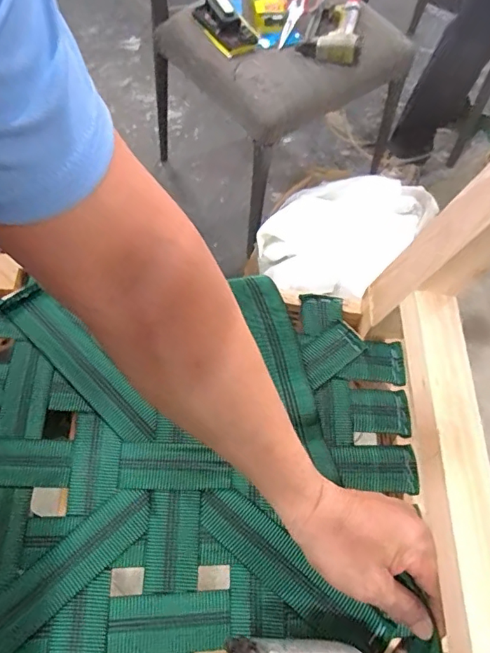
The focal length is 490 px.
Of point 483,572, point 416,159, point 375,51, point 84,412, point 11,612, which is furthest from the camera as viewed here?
point 416,159

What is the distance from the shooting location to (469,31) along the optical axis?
5.026 feet

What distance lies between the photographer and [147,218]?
29.4 cm

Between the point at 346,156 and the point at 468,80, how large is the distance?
0.432 meters

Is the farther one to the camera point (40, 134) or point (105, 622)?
point (105, 622)

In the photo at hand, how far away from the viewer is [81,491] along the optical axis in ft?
1.403

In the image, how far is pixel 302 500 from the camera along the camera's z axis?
356mm

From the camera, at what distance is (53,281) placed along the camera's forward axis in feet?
0.976

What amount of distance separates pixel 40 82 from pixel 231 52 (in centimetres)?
105.8

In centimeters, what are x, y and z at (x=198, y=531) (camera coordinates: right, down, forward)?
(-4.1, 18.1, 41.9)

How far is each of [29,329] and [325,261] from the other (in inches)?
35.18

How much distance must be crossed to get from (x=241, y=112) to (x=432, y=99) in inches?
37.12

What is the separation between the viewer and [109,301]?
305 mm

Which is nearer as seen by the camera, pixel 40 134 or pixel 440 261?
pixel 40 134

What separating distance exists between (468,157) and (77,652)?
67.59 inches

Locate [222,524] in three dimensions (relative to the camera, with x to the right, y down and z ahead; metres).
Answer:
(-0.020, 0.177, 0.424)

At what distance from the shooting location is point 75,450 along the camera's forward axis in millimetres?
445

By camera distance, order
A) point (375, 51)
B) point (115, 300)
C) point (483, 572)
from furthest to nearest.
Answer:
point (375, 51)
point (483, 572)
point (115, 300)

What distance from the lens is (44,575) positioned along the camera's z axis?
0.390 metres

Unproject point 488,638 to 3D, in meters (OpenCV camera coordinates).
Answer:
(0.159, 0.204, 0.313)

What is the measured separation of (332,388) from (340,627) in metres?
0.211

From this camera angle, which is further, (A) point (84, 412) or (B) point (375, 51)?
(B) point (375, 51)

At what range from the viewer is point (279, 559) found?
1.357ft
